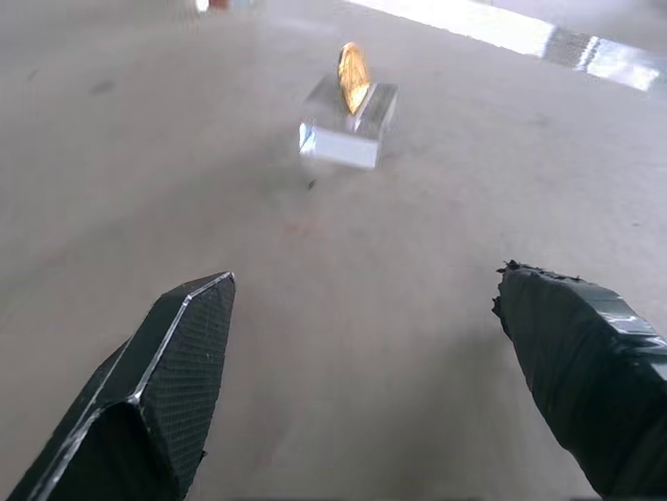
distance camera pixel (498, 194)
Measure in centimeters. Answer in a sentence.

Looking through the camera, pixel (498, 194) is about 14.5 cm away.

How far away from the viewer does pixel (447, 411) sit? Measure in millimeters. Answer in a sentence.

The estimated depth of pixel (447, 411) from the camera is 87 mm.

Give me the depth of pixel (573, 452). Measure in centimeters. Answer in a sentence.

Pixel (573, 452) lies at roughly 7.0 cm from the camera.

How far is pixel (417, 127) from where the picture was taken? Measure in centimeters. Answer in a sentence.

The estimated depth of pixel (417, 127) from the camera is 17.3 cm.

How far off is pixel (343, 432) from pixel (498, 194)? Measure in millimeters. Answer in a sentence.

The distance of pixel (498, 194) from pixel (343, 432) is about 101 mm.

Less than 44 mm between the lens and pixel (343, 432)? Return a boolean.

False

